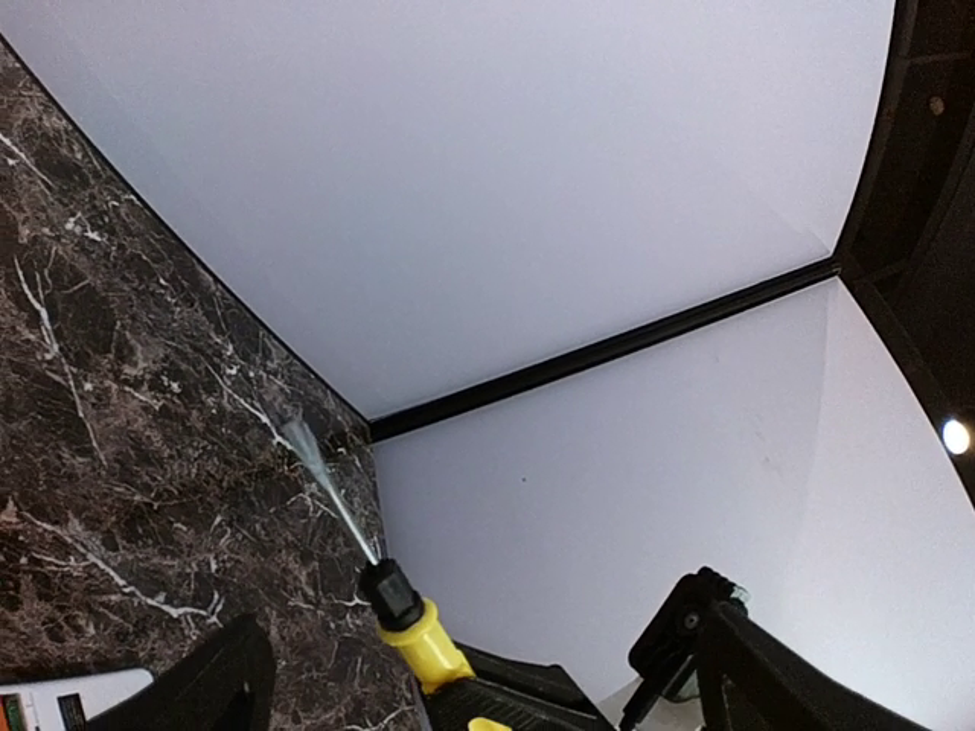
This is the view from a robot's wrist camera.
Q1. Is the fingertip distance to the yellow handle near (424, 646) shorter than 5 inches?
A1. yes

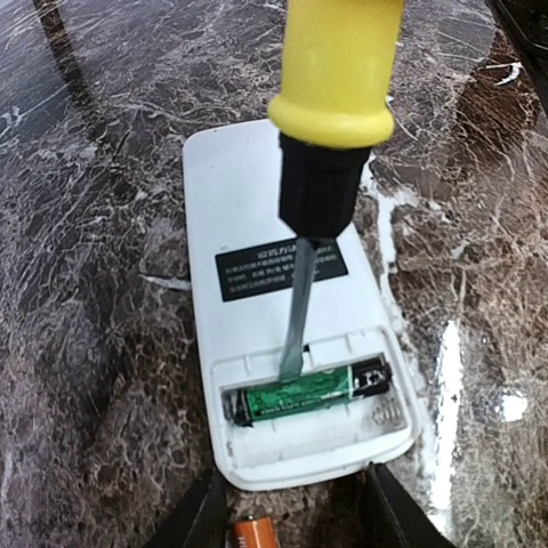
Q2. Is the fingertip distance to the yellow handle shorter than 9 inches?
A2. yes

